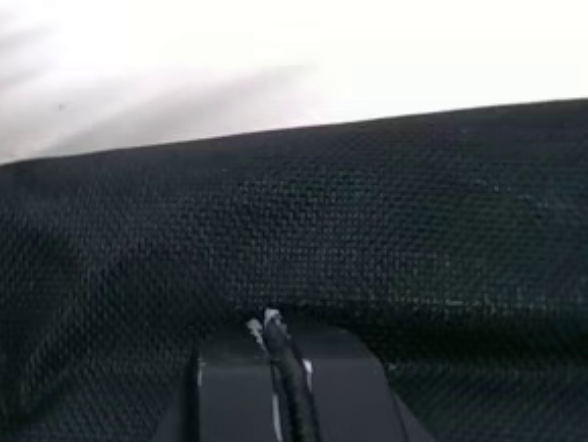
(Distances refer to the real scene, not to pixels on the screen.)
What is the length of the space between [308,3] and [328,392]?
0.13 metres

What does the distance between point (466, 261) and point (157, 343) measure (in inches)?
1.65

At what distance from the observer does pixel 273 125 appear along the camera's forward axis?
0.16m

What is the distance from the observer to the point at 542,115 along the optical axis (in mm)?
127

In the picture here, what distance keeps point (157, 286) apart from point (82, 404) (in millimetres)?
19

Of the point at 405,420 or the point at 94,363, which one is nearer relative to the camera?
the point at 405,420

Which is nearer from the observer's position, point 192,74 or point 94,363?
point 94,363

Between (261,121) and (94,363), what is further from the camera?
(261,121)

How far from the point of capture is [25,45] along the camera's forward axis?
0.19 meters

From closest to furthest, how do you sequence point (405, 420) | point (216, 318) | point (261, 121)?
point (405, 420) < point (216, 318) < point (261, 121)

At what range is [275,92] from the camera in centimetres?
16.6

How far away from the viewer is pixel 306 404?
0.240 ft

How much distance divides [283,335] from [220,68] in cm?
9.9

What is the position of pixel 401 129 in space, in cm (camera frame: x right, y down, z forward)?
(1.5, -1.3, 12.1)

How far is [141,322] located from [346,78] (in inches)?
3.18

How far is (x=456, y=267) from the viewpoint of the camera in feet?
0.35

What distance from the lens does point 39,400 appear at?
0.340 ft

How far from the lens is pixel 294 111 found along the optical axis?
16.0 cm

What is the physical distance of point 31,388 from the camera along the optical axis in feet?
0.34

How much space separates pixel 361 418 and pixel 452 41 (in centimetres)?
11.9

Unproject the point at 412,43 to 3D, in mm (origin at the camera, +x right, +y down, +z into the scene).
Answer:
(24, -37, 175)

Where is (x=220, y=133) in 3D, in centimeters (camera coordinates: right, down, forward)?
(-1.4, -1.7, 15.6)

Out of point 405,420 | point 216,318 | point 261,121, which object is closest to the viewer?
point 405,420
